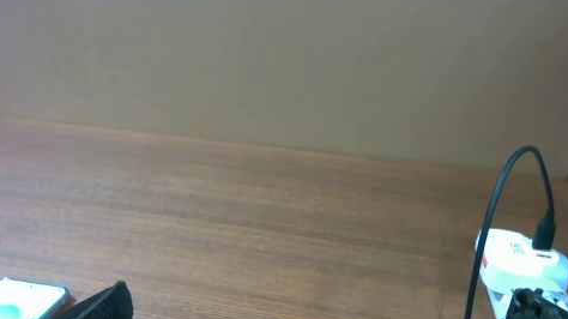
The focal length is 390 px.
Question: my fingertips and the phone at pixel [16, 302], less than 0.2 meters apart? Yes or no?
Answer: No

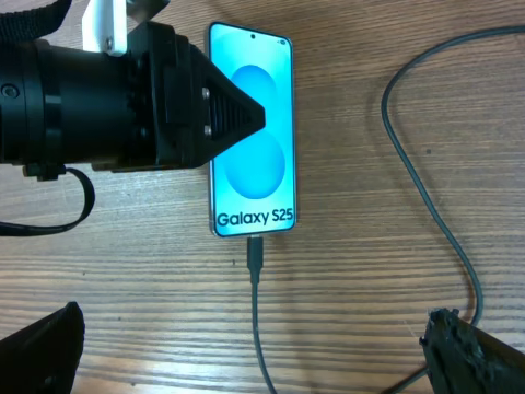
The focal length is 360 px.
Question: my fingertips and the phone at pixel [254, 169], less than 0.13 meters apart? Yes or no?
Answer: No

